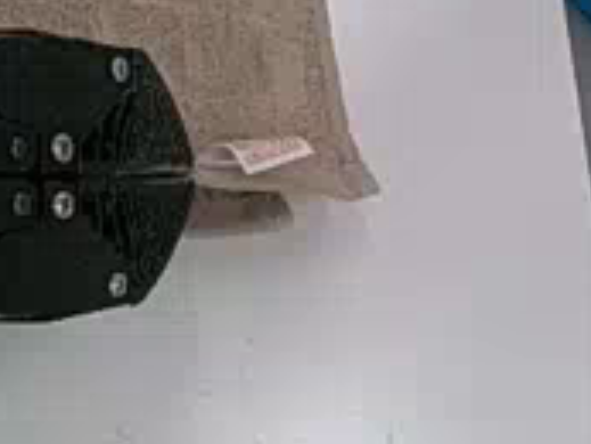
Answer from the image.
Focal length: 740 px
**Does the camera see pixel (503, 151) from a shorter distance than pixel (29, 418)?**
Nope

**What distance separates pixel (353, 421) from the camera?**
26.8 centimeters

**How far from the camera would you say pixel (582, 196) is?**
38.2 centimeters

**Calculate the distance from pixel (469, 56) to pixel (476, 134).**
4.1 centimeters

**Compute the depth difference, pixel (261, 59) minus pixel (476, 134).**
-7.8 centimeters

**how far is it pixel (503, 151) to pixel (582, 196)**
6.5 centimeters

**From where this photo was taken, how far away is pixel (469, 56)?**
35.0 centimeters

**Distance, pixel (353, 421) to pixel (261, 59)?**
13.1 centimeters

